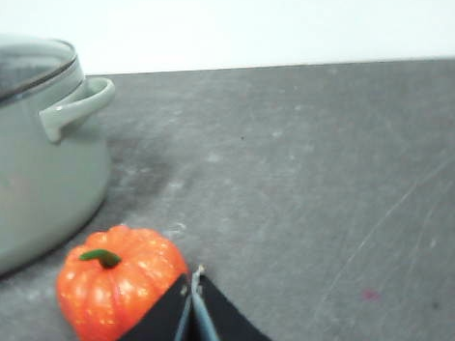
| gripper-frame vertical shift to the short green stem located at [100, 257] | Down by 5.3cm |
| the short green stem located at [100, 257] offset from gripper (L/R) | Left by 5.4cm |
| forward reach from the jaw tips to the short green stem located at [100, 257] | 11.4cm |
